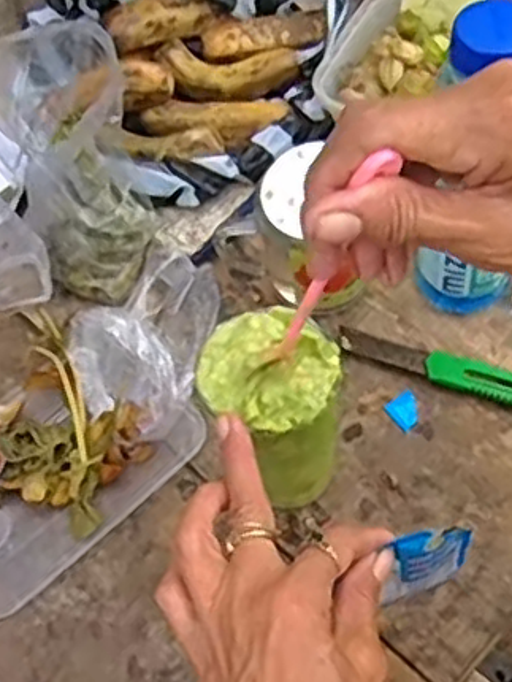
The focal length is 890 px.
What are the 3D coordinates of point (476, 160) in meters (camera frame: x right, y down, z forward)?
(0.064, -0.052, 0.258)

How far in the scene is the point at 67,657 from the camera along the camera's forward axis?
49.8 centimetres

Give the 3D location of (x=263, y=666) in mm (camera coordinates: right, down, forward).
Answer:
(3, 122, 333)

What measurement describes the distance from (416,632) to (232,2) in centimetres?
45.4

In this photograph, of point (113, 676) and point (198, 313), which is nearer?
point (113, 676)

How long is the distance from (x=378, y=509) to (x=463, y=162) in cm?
30.2

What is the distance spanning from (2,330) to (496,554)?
0.36 meters

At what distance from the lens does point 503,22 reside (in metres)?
0.41

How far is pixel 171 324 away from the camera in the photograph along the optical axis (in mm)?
580

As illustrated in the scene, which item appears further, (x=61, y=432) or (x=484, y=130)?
(x=61, y=432)

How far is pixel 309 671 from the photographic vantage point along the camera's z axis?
330 mm

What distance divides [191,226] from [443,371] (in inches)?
7.75

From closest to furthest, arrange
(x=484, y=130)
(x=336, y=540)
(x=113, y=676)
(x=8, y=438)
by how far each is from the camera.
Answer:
1. (x=484, y=130)
2. (x=336, y=540)
3. (x=113, y=676)
4. (x=8, y=438)

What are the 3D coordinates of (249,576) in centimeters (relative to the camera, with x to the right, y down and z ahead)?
(-0.2, 9.5, 36.1)

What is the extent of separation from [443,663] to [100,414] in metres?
0.24

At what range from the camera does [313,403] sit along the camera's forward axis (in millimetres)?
417

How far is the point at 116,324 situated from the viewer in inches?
21.46

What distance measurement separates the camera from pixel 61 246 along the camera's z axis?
0.60 m

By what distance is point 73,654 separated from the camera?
1.638ft

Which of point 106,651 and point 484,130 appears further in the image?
point 106,651

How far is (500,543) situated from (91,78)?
0.38 m

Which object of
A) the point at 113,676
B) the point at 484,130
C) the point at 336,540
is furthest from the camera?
the point at 113,676

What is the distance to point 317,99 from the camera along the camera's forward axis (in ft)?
1.97
